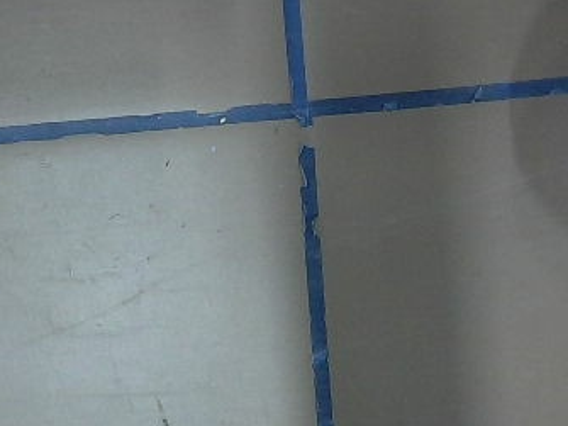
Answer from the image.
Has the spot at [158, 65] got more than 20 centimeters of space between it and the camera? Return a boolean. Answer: true
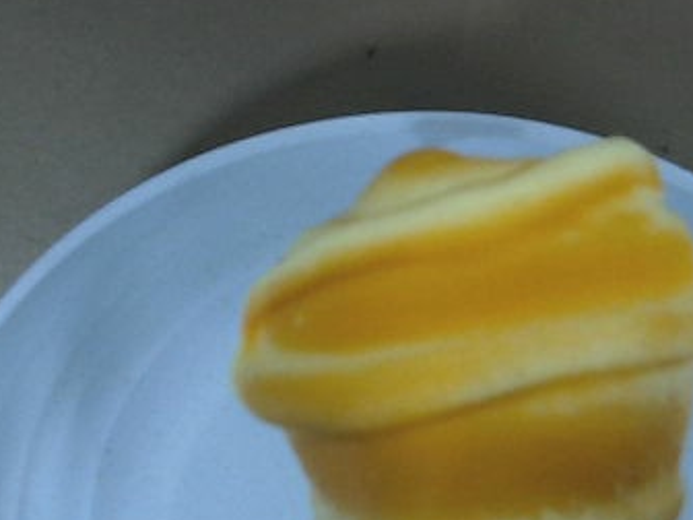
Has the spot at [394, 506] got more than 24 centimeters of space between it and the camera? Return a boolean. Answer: false
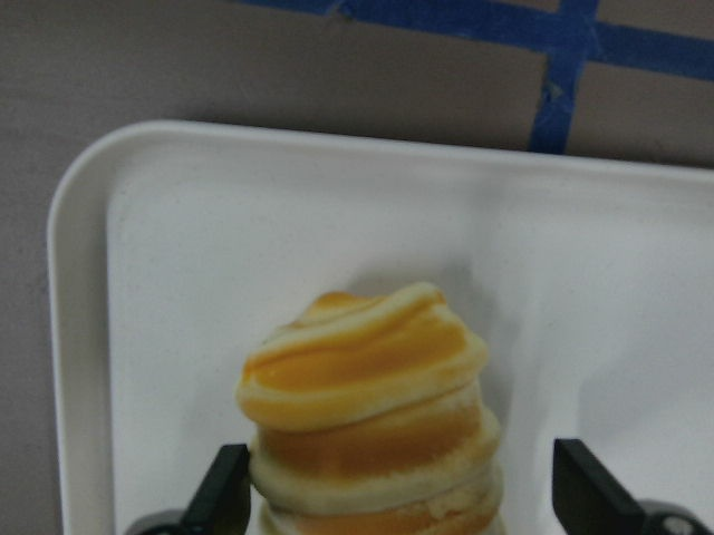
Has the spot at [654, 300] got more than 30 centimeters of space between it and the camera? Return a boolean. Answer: false
